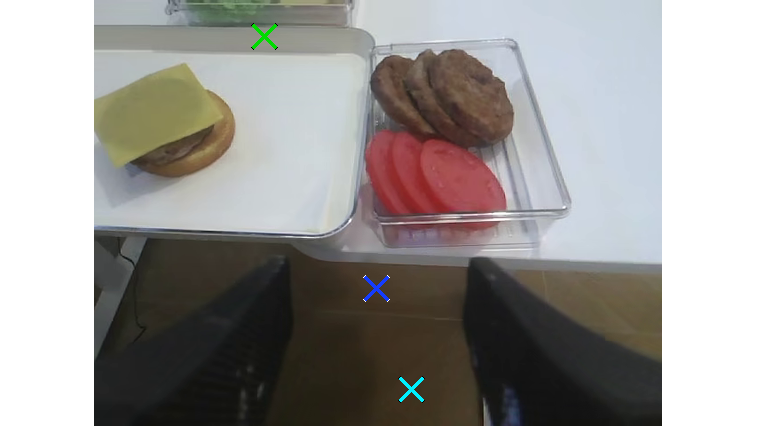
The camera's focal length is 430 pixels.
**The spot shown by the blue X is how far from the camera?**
Approx. 117.5 centimeters.

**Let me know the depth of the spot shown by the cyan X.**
Approx. 103.0 centimeters.

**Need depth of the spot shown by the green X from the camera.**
Approx. 46.1 centimeters.

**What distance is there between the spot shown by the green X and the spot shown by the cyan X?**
Approx. 86.4 centimeters.

